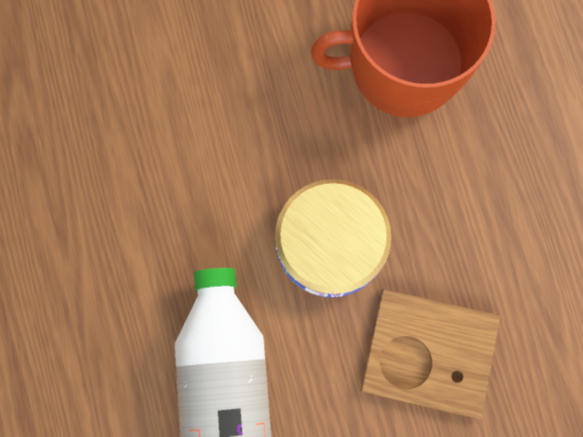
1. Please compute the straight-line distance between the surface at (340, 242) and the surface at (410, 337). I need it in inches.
3.6 in
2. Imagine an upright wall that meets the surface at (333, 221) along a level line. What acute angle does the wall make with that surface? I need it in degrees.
90 degrees
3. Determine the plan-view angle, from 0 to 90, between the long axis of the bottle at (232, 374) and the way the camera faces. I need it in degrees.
6 degrees
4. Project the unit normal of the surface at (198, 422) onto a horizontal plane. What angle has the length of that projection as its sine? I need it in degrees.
30 degrees
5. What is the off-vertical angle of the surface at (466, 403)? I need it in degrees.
90 degrees
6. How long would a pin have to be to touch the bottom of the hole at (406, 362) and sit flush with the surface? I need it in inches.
0.3 in
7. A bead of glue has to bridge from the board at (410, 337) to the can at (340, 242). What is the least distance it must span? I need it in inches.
0.4 in
